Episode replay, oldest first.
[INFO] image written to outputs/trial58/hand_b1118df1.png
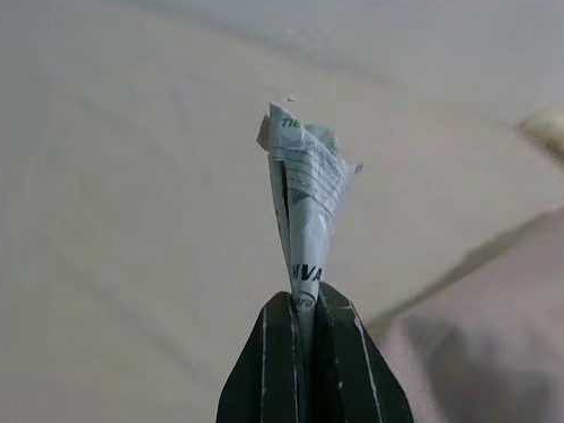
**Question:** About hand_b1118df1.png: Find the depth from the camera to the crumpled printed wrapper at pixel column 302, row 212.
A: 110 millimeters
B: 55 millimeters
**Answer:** A

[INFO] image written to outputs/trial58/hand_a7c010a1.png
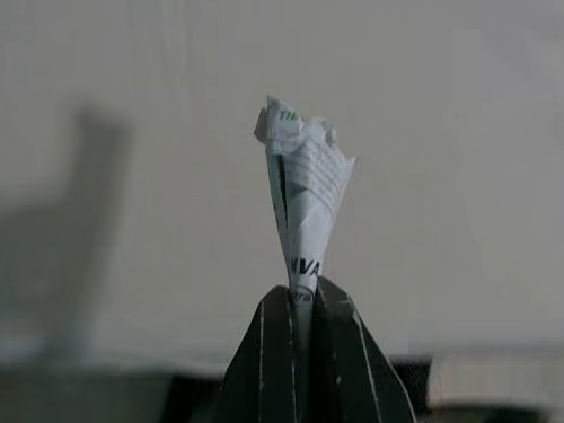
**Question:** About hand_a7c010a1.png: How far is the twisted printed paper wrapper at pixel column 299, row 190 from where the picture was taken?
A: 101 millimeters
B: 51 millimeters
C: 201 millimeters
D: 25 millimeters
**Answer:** A

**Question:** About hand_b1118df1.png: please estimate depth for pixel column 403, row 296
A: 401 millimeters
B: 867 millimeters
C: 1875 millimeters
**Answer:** A

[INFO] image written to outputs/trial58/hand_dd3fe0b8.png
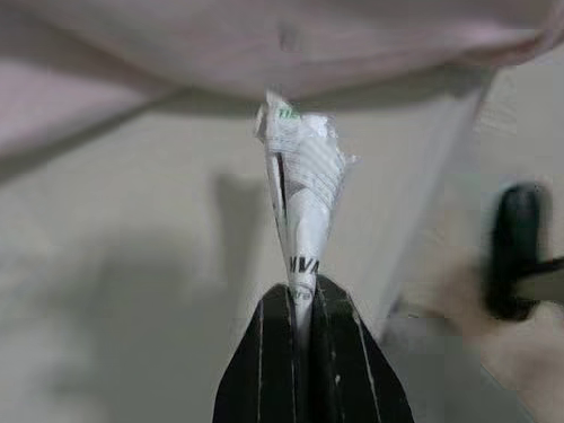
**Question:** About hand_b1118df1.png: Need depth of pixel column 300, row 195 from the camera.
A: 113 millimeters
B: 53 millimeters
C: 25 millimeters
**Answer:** A

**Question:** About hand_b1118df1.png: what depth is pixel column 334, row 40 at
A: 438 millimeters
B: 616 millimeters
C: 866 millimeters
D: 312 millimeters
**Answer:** C

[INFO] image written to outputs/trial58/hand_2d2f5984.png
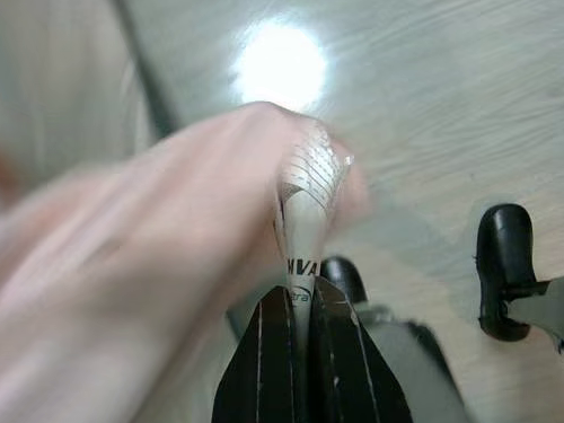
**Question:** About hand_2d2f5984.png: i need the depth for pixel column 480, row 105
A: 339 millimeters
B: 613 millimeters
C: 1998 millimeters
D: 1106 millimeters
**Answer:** B

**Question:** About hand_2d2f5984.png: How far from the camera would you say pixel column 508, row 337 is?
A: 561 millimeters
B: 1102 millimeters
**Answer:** A

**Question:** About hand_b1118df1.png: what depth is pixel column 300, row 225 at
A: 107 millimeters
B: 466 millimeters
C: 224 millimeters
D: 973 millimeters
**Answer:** A

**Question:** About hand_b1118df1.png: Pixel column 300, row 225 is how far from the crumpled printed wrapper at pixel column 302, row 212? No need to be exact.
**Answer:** 4 millimeters

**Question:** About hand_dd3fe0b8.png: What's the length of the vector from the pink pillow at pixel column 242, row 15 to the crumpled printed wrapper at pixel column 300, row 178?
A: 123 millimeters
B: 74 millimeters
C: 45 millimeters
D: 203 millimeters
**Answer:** A

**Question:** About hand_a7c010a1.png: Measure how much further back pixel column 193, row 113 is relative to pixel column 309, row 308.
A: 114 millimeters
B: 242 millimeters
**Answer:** A

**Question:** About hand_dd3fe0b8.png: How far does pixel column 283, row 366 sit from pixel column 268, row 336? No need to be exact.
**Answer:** 7 millimeters

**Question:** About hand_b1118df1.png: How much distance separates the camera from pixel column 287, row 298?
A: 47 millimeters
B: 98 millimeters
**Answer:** B

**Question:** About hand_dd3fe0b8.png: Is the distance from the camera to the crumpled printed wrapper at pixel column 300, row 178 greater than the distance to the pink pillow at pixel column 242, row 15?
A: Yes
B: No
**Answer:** B

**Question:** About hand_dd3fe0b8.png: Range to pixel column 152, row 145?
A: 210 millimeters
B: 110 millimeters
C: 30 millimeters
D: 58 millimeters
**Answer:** A

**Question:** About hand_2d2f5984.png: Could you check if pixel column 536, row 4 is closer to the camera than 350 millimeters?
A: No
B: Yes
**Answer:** A

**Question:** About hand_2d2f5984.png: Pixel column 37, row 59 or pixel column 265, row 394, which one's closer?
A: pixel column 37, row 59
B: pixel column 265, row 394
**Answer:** B

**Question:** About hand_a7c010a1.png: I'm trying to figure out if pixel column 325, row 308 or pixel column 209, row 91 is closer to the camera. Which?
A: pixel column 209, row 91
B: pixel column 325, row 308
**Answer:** B

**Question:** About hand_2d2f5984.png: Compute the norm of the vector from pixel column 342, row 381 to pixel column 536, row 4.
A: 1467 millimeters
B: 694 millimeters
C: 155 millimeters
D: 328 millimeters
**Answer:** B

